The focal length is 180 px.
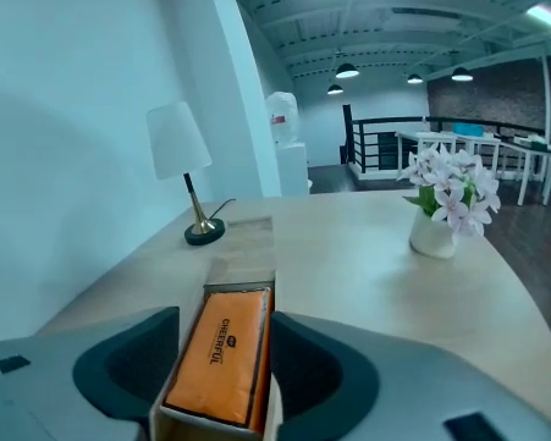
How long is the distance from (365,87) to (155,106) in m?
5.47

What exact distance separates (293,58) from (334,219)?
5.07 meters

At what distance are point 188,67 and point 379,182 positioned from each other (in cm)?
297.2

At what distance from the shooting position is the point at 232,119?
914mm

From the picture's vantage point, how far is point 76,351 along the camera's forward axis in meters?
0.03

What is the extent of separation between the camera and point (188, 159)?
397 mm

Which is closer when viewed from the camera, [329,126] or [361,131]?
[361,131]

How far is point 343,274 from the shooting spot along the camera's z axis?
345 mm

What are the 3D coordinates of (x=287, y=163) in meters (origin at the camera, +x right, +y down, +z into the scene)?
(0.116, -0.501, 1.608)

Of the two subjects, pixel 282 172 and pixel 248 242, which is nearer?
pixel 248 242

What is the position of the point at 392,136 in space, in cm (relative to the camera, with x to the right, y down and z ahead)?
(236.3, -160.8, 333.4)

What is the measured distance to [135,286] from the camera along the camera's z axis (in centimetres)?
35.1

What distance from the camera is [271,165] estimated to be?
4.414ft

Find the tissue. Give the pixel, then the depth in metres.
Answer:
[220, 353], 0.153 metres

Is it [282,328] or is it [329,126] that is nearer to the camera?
[282,328]

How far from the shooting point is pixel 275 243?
0.46 metres

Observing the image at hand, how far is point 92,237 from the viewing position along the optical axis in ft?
1.20

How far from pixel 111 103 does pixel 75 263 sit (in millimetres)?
536
